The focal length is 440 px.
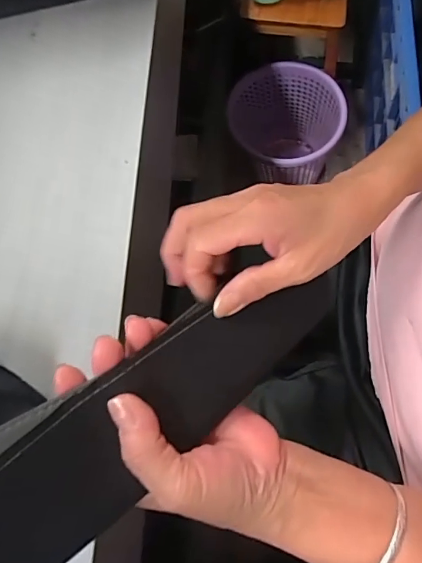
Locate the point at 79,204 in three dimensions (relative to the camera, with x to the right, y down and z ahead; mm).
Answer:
(-187, -117, 679)

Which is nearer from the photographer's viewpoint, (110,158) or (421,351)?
(421,351)

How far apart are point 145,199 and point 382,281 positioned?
0.40 m

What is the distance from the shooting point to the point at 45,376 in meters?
0.71

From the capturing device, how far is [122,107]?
1.916ft

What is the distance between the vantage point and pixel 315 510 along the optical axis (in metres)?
0.29

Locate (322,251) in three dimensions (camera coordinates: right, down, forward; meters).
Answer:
(0.074, -0.020, 0.280)

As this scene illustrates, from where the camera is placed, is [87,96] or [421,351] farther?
[87,96]

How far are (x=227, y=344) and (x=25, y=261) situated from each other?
0.46 metres

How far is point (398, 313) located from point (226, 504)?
20.2 cm

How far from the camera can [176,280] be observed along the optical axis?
313 mm

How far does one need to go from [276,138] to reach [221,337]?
965mm

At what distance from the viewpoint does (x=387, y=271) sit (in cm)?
40.3

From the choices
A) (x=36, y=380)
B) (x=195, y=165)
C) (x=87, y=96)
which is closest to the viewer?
(x=87, y=96)

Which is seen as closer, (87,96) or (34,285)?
(87,96)

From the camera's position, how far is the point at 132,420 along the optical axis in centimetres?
26.1

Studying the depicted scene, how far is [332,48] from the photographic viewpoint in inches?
45.16

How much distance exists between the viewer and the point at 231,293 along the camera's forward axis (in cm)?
29.0

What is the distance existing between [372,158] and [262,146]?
2.961 feet

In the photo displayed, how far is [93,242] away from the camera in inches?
28.12

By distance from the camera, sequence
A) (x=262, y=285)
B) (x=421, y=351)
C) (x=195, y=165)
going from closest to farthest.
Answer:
(x=262, y=285)
(x=421, y=351)
(x=195, y=165)

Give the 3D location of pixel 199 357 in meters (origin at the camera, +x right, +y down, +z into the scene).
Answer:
(-0.005, 0.051, 0.330)

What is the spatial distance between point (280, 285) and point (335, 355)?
29.2cm
